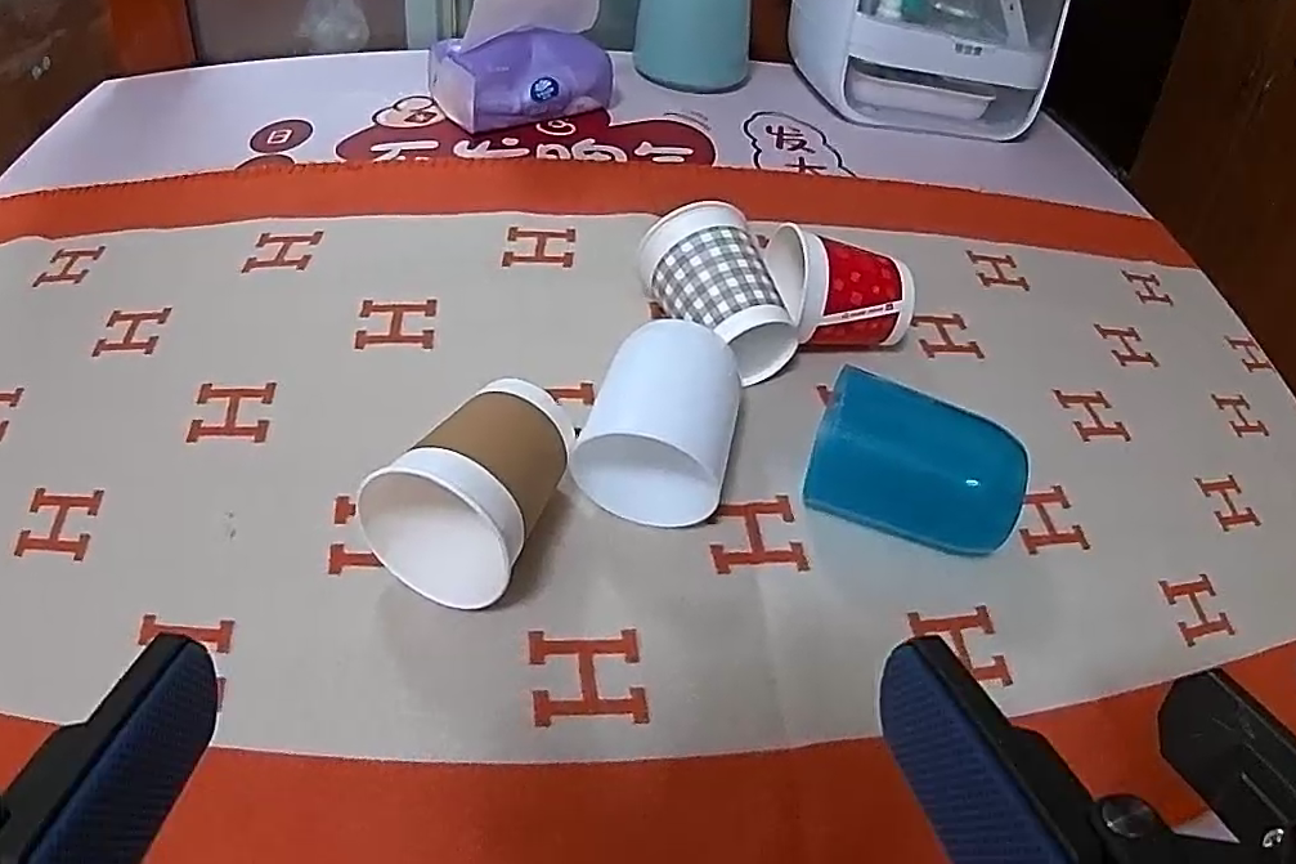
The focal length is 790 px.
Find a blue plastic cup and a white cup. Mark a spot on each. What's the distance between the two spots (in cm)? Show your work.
Blue plastic cup: pixel (918, 461), depth ≈ 32.8 cm
White cup: pixel (663, 425), depth ≈ 33.2 cm
Gap in the image plane ≈ 12.0 cm
Depth gap = 33.2 - 32.8 = 0.4 cm
Total distance = sqrt(gap in the image plane^2 + depth gap^2) = sqrt(12.0^2 + 0.4^2) = 12.0 cm
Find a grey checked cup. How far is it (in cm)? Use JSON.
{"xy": [718, 287], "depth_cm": 40.1}
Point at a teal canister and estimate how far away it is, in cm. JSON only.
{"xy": [693, 17], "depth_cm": 65.3}
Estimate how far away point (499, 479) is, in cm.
30.4
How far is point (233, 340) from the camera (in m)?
0.446
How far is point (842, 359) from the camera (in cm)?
44.6
